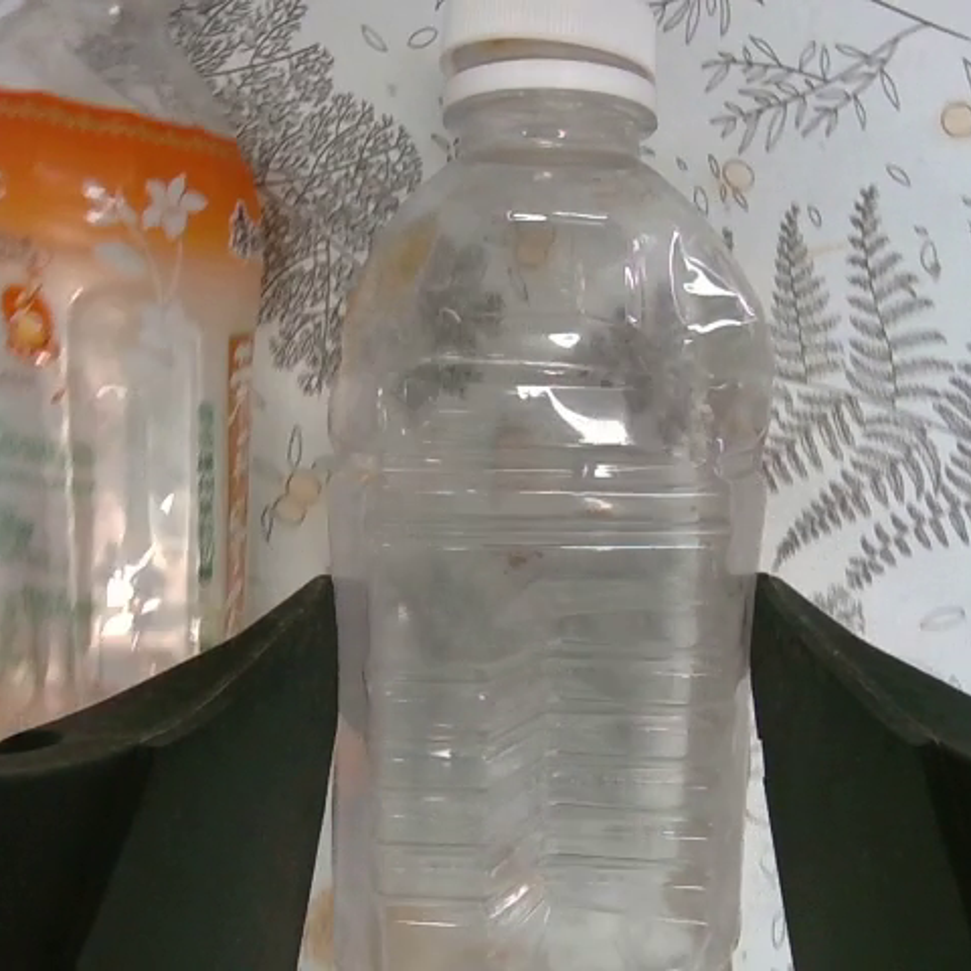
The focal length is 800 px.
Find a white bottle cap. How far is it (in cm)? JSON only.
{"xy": [504, 45], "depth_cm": 13.1}
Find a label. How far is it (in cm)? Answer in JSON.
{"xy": [90, 257], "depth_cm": 15.4}
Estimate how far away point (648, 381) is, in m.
0.131
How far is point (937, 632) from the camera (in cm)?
22.5
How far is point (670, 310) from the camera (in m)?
0.132
